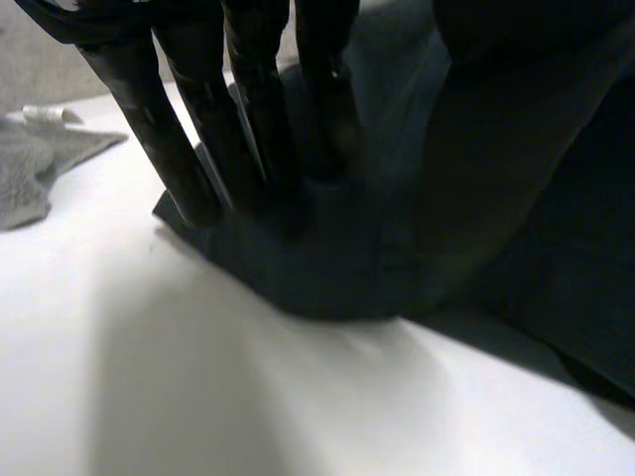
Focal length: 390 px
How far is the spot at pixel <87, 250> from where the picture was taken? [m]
0.219
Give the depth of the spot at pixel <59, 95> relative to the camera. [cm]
57.7
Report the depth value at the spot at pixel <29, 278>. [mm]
200
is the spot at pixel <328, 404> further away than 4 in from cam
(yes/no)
yes
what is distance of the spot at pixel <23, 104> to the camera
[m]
0.559
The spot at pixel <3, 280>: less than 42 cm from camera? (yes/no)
yes
